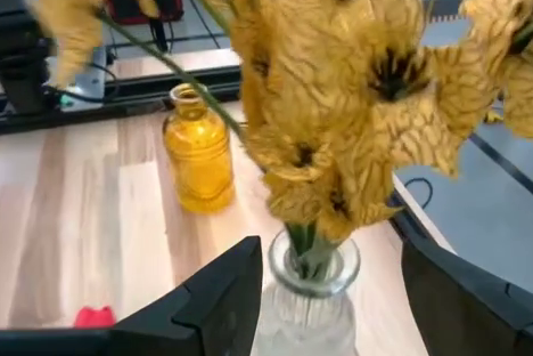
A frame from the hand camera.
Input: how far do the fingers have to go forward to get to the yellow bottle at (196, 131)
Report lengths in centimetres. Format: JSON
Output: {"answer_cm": 23.7}
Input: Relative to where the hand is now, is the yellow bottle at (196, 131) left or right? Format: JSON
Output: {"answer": "left"}
